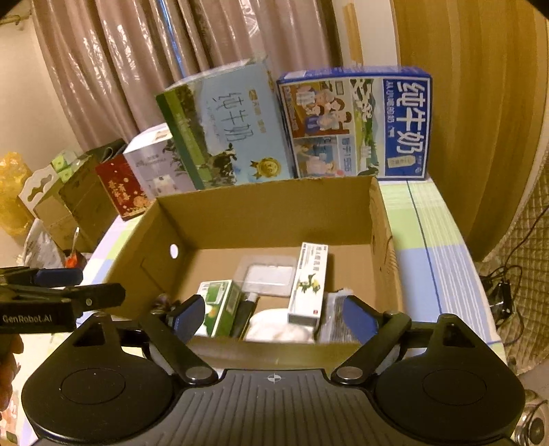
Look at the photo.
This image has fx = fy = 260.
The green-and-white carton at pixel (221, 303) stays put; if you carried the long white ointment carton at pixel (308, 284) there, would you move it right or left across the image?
left
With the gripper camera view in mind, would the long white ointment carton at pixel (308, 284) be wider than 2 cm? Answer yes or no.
yes
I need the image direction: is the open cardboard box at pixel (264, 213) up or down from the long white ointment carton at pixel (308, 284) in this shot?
up
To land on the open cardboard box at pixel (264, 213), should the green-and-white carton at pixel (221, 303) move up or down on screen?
up
